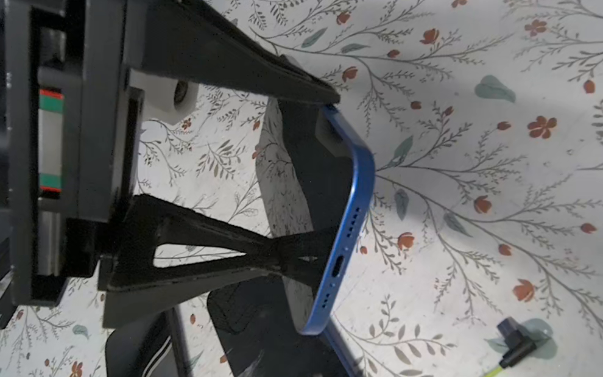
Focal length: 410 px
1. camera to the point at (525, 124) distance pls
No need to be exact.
about 25cm
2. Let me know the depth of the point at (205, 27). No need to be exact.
about 13cm
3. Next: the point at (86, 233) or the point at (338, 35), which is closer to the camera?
the point at (86, 233)
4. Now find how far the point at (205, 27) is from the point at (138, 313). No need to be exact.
about 10cm
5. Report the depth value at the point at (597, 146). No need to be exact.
about 22cm
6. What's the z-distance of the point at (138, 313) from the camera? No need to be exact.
about 16cm
